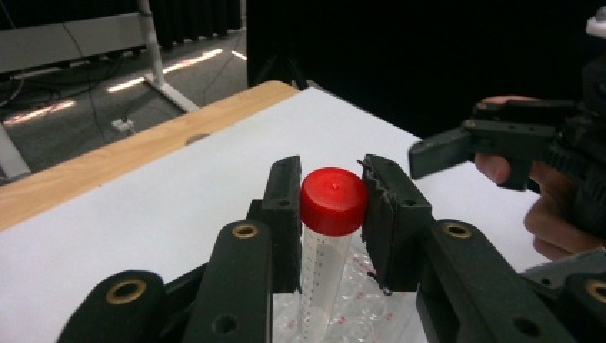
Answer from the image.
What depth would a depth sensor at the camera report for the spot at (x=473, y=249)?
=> Roughly 6.4 cm from the viewpoint.
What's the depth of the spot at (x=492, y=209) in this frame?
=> Estimated at 40.0 cm.
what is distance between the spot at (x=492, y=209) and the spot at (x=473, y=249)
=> That's roughly 39.8 cm.
